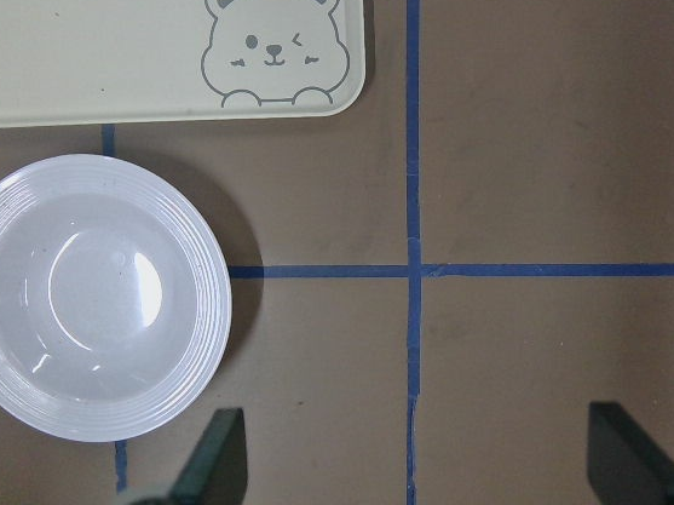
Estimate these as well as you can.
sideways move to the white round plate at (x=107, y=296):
left by 9.0 inches
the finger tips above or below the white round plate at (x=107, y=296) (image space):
below
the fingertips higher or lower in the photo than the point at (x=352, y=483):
higher
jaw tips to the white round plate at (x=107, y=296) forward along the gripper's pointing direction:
11.5 inches
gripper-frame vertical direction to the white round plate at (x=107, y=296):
down
